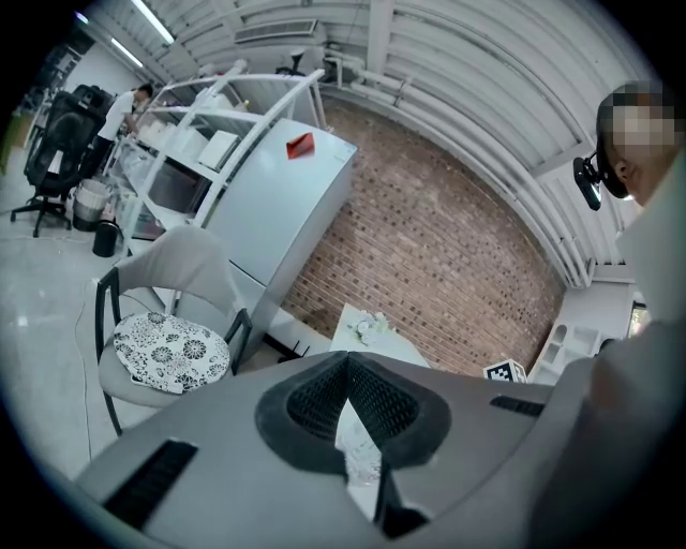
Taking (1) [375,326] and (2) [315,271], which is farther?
(2) [315,271]

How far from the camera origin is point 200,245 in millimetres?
532

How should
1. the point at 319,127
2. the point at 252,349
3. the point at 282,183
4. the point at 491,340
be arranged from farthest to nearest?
1. the point at 491,340
2. the point at 319,127
3. the point at 252,349
4. the point at 282,183

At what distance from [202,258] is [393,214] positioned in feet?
4.437

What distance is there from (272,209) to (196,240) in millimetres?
373

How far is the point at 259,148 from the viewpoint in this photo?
27.96 inches

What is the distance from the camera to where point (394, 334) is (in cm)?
112.2

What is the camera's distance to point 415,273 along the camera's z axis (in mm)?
1336

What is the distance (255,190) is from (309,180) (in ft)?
0.947

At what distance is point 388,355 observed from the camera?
66.2 centimetres

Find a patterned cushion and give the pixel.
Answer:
[168,349]

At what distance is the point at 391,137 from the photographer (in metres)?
1.307

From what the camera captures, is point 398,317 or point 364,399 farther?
point 398,317

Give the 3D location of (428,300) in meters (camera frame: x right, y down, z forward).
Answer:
(0.728, 0.265, 1.339)

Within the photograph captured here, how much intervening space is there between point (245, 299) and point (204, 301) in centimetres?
20.7

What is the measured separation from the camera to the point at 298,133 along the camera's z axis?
70.4 cm

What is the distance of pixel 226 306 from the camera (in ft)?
1.881

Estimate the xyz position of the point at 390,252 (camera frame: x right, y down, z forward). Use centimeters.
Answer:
(37.4, -15.8, 133.6)
